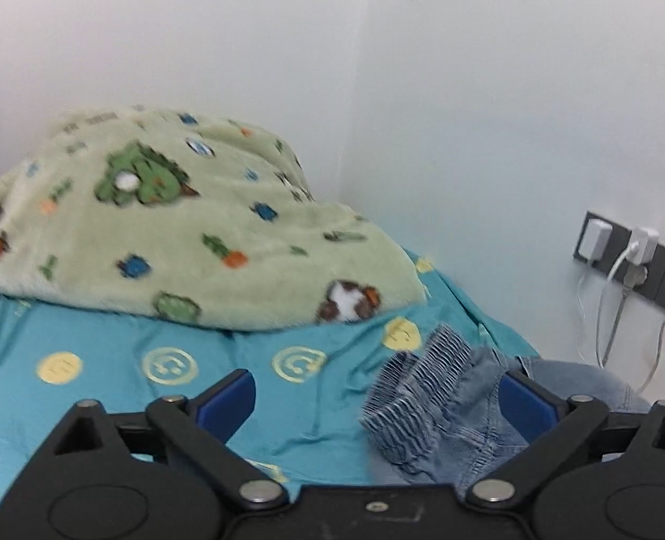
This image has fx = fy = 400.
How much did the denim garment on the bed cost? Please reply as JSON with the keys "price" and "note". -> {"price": null, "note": "The photo doesn't show what the denim garment cost, so I can't tell."}
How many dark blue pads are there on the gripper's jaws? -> Two
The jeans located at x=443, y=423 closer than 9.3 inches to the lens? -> Nope
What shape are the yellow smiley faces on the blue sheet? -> Round, like circles
